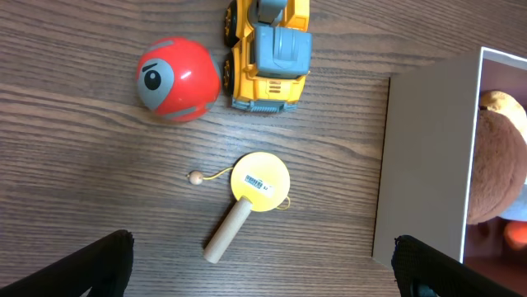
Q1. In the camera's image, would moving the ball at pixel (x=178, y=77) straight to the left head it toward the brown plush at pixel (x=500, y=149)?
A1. No.

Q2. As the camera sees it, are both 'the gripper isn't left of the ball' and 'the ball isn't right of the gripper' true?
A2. Yes.

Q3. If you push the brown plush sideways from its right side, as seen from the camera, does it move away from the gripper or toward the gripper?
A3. Toward the gripper.

